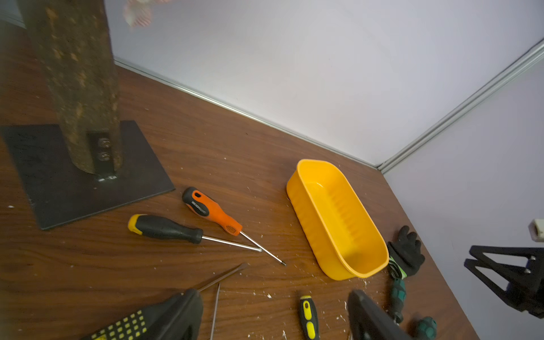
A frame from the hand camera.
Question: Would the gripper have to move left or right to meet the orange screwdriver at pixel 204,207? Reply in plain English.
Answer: To line up with the orange screwdriver at pixel 204,207, the gripper must shift left.

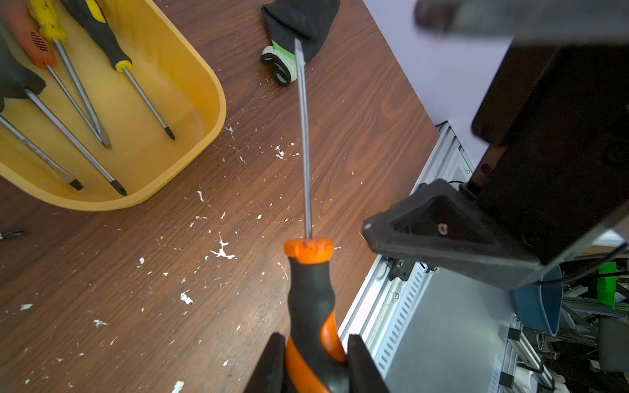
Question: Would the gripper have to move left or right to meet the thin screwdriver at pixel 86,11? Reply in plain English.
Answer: To line up with the thin screwdriver at pixel 86,11, the gripper must shift left.

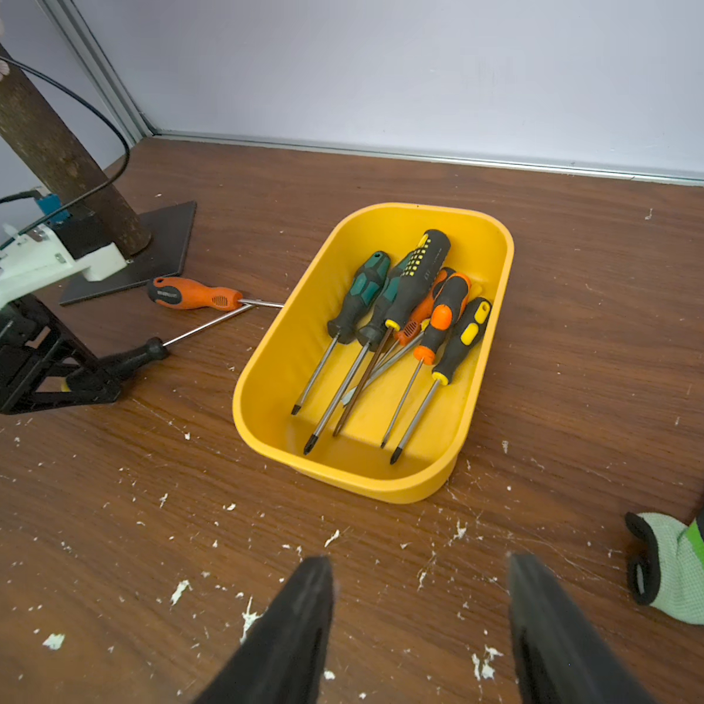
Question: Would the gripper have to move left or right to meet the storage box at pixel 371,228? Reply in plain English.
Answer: To line up with the storage box, the gripper must shift left.

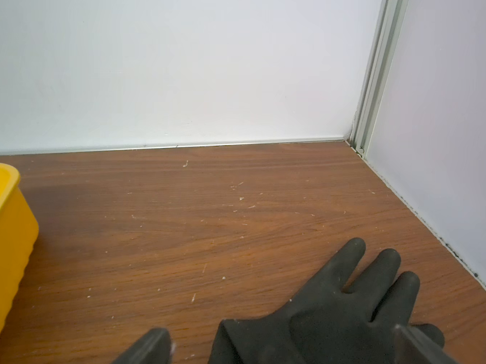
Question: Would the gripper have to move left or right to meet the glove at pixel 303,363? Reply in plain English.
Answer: To line up with the glove at pixel 303,363, the gripper must shift right.

